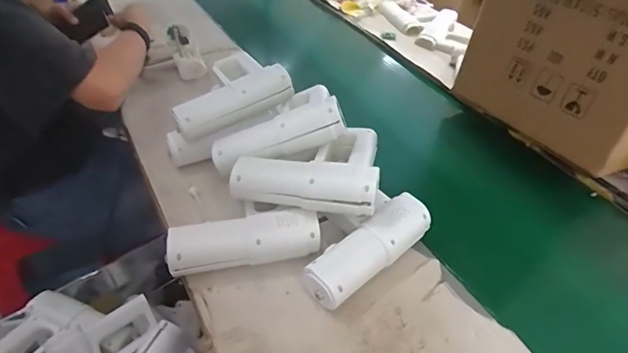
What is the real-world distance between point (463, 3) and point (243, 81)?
1729 mm

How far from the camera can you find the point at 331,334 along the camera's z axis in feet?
1.779

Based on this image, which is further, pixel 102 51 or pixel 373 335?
pixel 102 51

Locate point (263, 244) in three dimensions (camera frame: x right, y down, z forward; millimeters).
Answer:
(-69, 93, 588)

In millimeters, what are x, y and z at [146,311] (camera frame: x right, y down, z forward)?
(-327, 263, 833)

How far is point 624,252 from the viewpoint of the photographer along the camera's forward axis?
35.01 inches

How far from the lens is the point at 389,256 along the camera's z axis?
59.1 centimetres

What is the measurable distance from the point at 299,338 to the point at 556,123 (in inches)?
25.10

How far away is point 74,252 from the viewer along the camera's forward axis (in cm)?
104.0

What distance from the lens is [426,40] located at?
1.283 meters

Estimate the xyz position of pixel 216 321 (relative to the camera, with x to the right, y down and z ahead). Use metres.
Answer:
(-0.124, 0.185, 0.548)

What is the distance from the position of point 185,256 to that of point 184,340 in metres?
0.337

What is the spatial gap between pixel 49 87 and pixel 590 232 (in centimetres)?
108.4

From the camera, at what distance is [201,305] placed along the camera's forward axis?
1.870 ft

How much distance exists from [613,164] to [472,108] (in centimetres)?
31.9

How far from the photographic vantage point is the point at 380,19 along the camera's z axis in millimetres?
1479

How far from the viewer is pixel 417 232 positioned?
628 mm

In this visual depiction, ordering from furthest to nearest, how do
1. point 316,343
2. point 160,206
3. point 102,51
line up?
1. point 102,51
2. point 160,206
3. point 316,343

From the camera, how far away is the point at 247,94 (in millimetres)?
731

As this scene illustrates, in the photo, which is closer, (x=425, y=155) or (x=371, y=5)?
(x=425, y=155)

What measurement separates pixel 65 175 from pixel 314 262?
2.044ft

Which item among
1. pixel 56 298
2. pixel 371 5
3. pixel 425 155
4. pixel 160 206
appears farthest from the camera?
pixel 371 5
